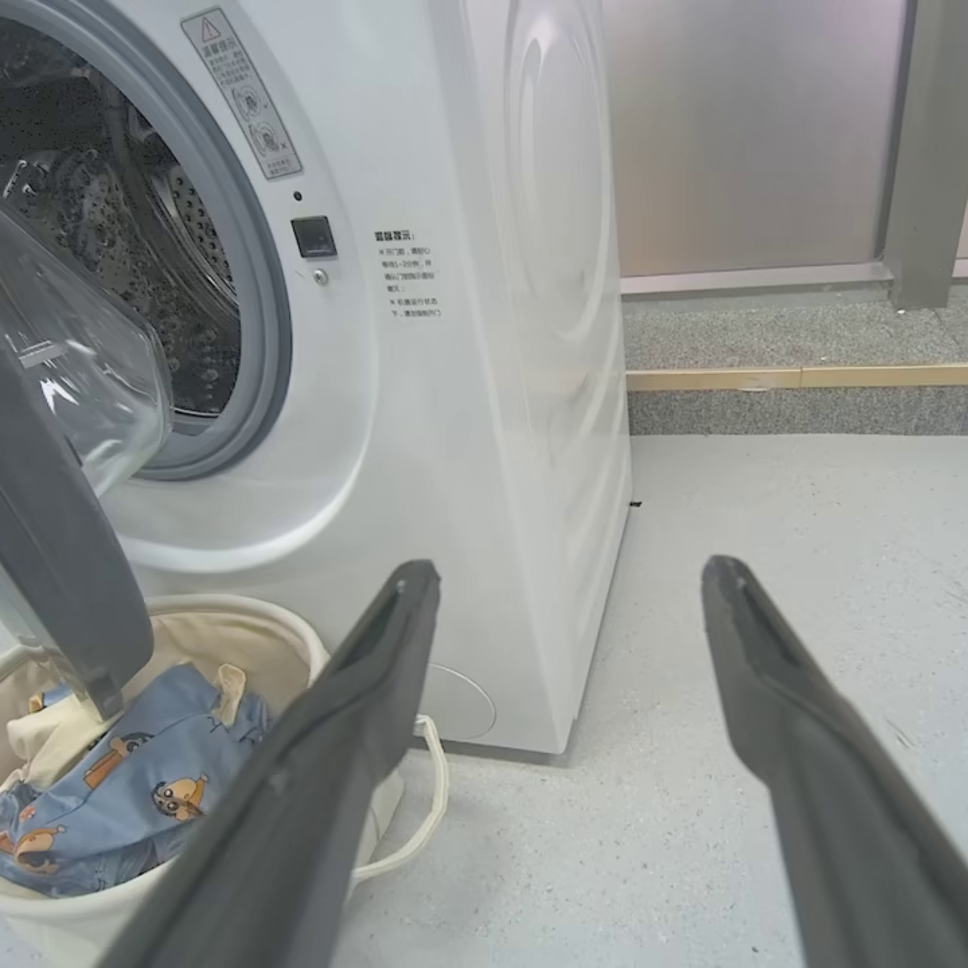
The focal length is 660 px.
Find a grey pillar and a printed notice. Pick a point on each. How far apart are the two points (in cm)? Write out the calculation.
Grey pillar: at (953, 65), depth ~ 97.5 cm
Printed notice: at (404, 253), depth ~ 36.5 cm
Difference across the image ~ 84.4 cm
Depth difference = 97.5 - 36.5 = 61.0 cm
Straight-line distance = sqrt(difference across the image**2 + depth difference**2) = sqrt(84.4**2 + 61.0**2) = 104.1 cm
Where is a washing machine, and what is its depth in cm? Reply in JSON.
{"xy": [308, 166], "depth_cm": 36.7}
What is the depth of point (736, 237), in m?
1.277
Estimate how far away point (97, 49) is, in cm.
35.1
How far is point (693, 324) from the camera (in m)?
1.204
